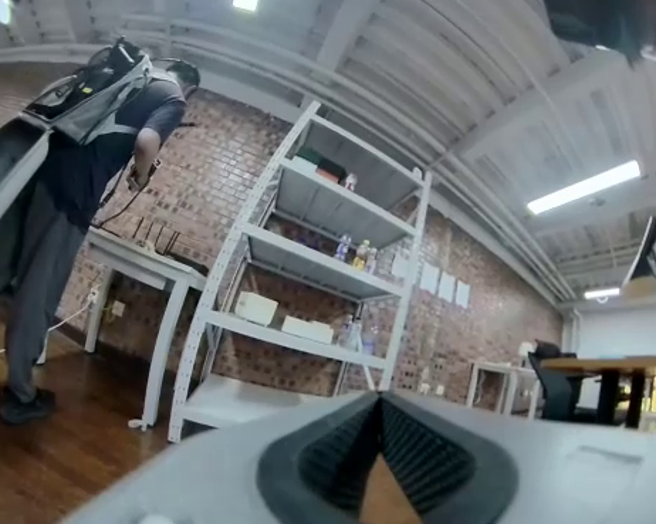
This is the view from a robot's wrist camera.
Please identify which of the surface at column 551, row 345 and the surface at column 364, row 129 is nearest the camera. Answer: When the surface at column 551, row 345 and the surface at column 364, row 129 are compared by distance to the camera, the closer is the surface at column 551, row 345.
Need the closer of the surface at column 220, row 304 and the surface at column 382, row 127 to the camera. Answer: Of the two, the surface at column 220, row 304 and the surface at column 382, row 127, the one nearest the camera is the surface at column 220, row 304.
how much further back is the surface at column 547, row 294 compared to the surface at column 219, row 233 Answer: The depth offset of the surface at column 547, row 294 relative to the surface at column 219, row 233 is 128 centimeters.
